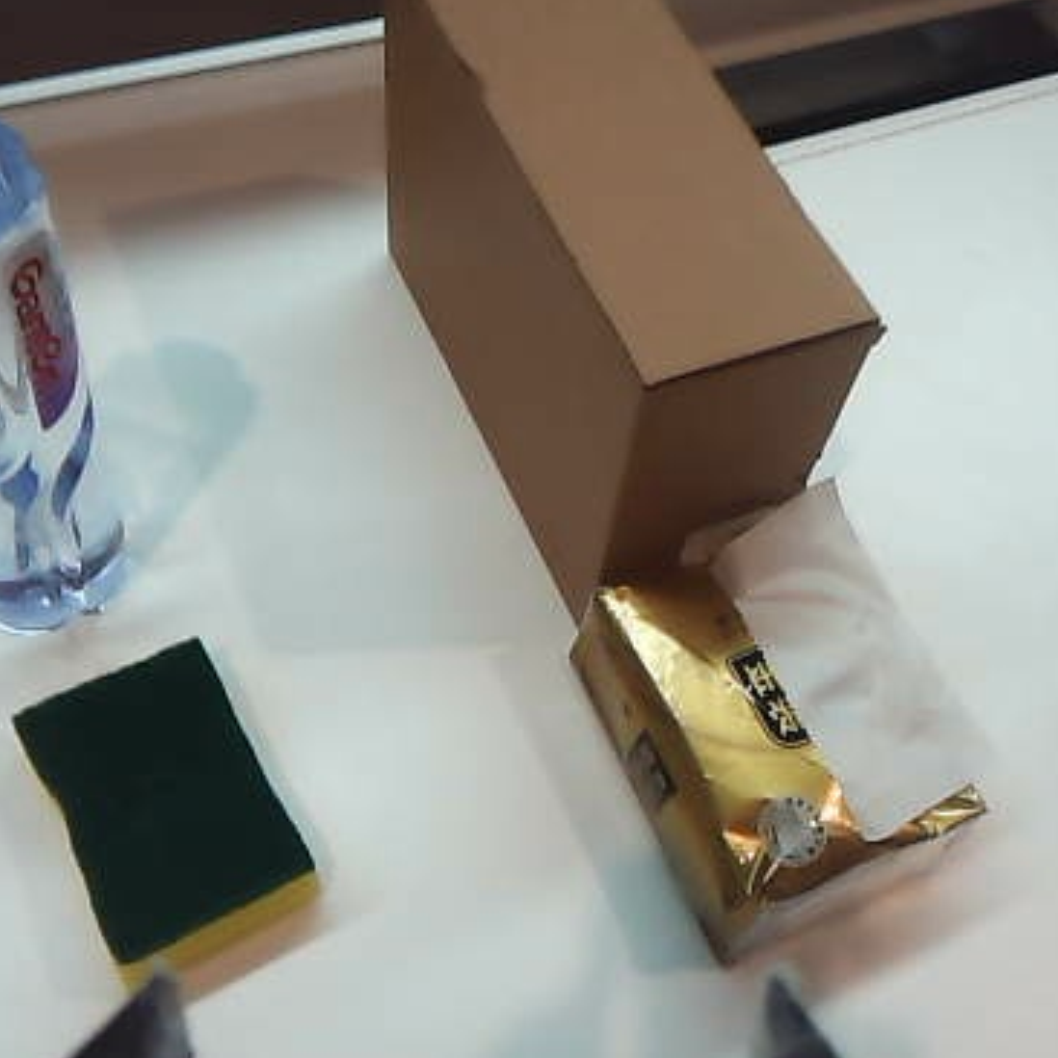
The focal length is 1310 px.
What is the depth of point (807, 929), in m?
0.494
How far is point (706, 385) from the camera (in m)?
0.419
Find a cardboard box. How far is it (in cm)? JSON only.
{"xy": [643, 316], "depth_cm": 42.0}
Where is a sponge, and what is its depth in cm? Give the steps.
Location: (186, 845)
Edge pixels: (110, 675), (227, 942)
Size in pixels = √((227 - 110)² + (942 - 675)²) = 292 px
Real size ≈ 10.4 cm
Distance from the camera = focal length × real size / size in pixels = 1310 × 10.4 / 292 = 46.7 cm
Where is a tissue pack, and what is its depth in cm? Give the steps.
Location: (747, 802)
Edge pixels: (699, 571), (857, 896)
Size in pixels = √((857 - 699)² + (896 - 571)²) = 361 px
Real size ≈ 13.0 cm
Distance from the camera = focal length × real size / size in pixels = 1310 × 13.0 / 361 = 47.2 cm
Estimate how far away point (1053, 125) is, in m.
0.798
